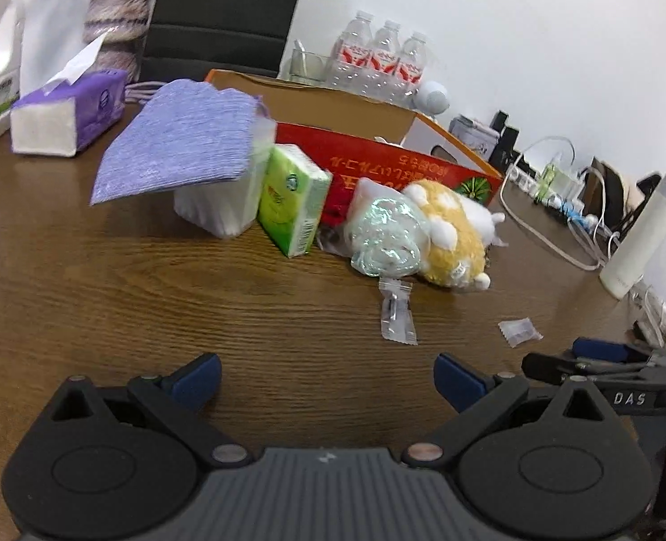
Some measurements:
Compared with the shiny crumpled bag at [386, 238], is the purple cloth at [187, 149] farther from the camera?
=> no
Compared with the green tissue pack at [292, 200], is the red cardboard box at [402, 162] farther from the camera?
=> yes
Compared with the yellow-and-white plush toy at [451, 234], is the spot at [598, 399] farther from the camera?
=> no
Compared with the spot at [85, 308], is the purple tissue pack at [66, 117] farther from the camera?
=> yes
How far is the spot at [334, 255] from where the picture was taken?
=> around 9.7 inches
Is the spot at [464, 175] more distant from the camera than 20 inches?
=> no
